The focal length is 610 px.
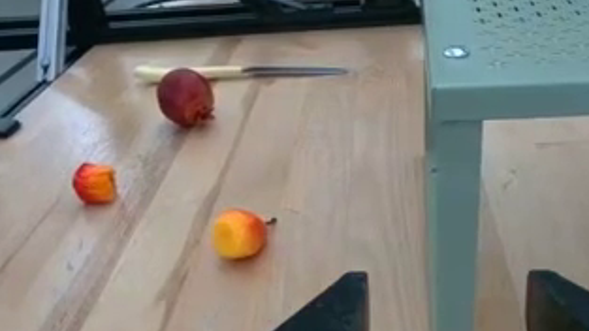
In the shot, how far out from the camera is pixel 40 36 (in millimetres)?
715

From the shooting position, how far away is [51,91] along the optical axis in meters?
0.671

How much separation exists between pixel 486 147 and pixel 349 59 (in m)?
0.236

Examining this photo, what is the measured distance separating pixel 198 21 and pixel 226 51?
0.071 metres

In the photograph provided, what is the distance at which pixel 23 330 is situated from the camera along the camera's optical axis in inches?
13.84

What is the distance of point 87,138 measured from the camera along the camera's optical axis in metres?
0.558

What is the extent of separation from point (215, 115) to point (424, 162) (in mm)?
206

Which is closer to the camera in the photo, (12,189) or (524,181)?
(524,181)

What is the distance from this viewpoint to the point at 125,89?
0.647 metres

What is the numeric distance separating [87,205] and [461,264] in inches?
12.19

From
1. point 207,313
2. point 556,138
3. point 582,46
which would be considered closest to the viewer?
point 582,46

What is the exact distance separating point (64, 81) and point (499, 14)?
548 millimetres

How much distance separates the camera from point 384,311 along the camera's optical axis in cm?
32.1

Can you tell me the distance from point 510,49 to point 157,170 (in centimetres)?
33.5

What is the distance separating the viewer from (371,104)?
0.547 metres

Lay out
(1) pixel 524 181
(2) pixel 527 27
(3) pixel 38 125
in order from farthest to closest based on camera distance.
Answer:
1. (3) pixel 38 125
2. (1) pixel 524 181
3. (2) pixel 527 27

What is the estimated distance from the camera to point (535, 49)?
0.207 meters

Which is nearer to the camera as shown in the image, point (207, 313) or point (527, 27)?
point (527, 27)

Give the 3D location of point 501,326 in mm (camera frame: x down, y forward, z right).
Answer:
(82, 298, 105)

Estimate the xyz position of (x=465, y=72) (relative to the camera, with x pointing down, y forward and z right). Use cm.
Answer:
(-3.1, 19.7, 5.6)

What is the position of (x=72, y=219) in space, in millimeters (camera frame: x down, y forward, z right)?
(37, 445, -149)

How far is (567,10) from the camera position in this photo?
0.241 metres

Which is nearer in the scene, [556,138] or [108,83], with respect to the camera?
[556,138]
